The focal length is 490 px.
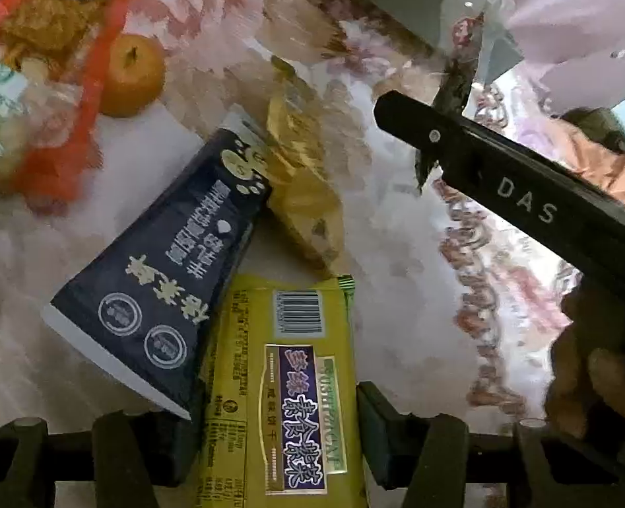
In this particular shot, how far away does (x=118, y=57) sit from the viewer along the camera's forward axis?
17.6 cm

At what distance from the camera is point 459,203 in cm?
33.9

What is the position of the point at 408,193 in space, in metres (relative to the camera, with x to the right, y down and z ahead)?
(0.063, -0.039, 0.315)

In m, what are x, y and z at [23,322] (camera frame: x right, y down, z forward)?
(-0.090, 0.021, 0.134)

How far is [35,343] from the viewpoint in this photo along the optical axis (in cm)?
13.4

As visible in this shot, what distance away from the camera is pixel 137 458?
0.08 meters

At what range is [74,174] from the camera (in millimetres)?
166

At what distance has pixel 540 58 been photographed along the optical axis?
2.306 feet

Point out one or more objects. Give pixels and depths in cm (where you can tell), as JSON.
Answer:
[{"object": "gold packet", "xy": [303, 189], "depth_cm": 20.0}, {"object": "dark blue tube-shaped pack", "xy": [161, 270]}, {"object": "red-edged tofu snack", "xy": [57, 32], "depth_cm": 17.2}, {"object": "yellow cracker packet", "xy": [283, 400], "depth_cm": 13.4}]

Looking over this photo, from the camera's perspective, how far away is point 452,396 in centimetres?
25.6

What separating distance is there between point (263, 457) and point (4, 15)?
197mm

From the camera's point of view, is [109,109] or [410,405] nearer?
[109,109]

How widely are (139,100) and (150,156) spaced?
0.02 m

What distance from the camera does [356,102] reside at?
303mm

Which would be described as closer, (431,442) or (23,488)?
(23,488)

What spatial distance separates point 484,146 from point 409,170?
0.626 ft

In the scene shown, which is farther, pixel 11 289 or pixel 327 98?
pixel 327 98

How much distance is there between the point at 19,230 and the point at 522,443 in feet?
0.52
